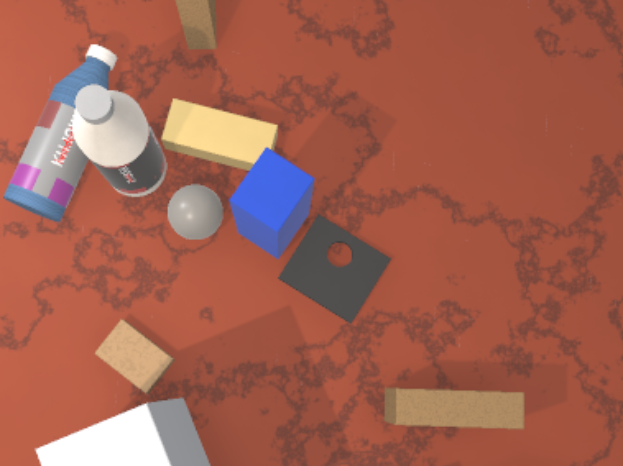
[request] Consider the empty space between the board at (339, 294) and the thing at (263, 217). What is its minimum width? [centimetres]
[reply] about 1 centimeter
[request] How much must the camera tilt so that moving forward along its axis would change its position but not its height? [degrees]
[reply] about 79°
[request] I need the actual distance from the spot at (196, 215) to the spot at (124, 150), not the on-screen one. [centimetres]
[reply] about 12 centimeters
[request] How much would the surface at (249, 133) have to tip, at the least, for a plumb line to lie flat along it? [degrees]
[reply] about 90°
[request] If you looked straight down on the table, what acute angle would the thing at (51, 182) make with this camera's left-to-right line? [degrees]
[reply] about 68°
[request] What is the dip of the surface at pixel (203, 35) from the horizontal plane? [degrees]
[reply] about 90°
